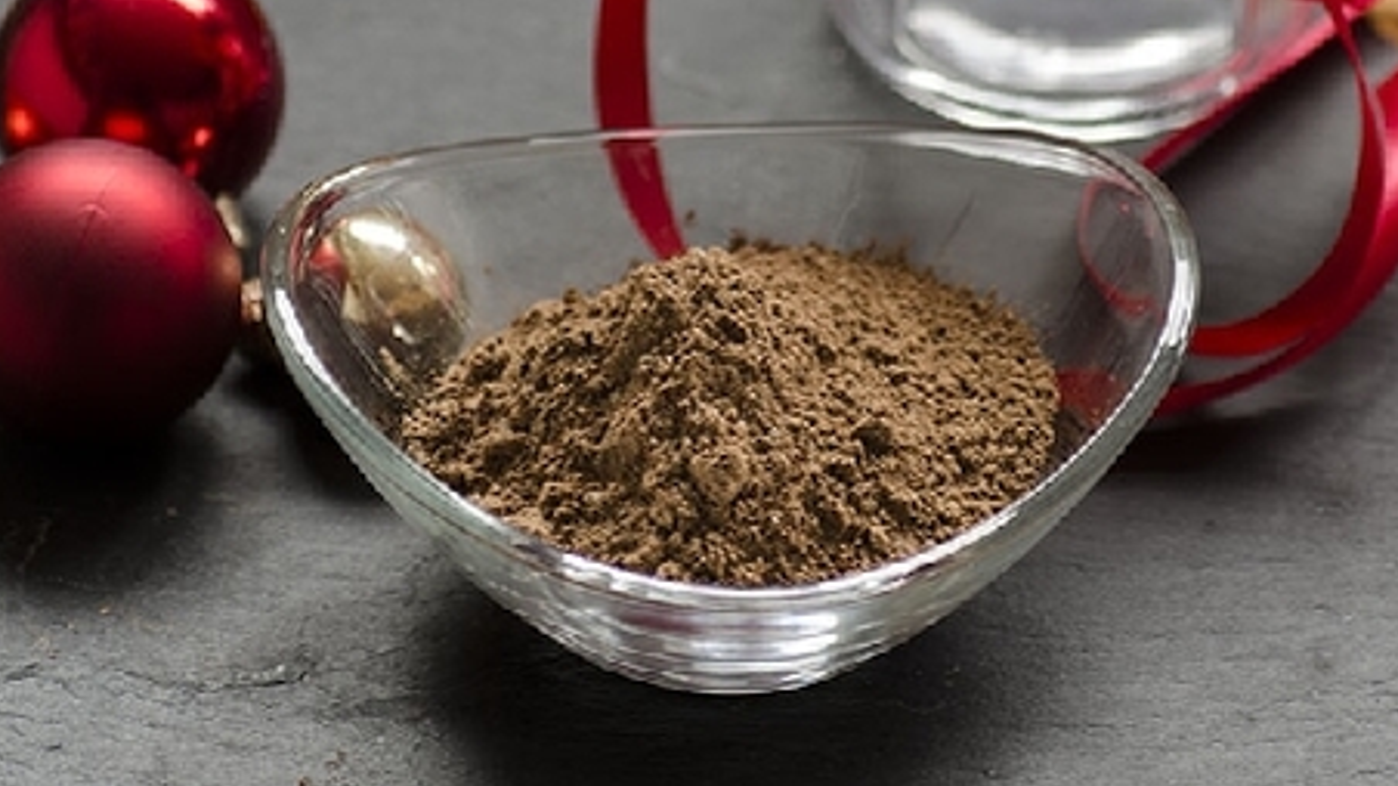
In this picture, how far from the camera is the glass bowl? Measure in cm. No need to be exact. 62 cm.
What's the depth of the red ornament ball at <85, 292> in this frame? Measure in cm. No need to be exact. 59 cm.
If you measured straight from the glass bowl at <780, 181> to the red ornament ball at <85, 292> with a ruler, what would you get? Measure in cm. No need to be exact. 9 cm.
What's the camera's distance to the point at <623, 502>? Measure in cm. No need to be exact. 56 cm.
